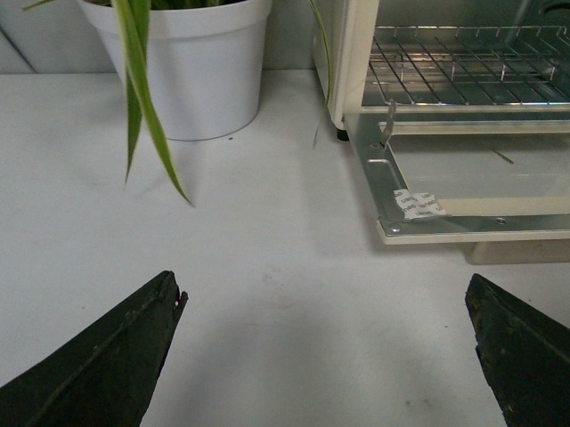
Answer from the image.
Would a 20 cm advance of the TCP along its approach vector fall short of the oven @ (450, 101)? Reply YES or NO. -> YES.
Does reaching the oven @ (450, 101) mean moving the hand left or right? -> That's right.
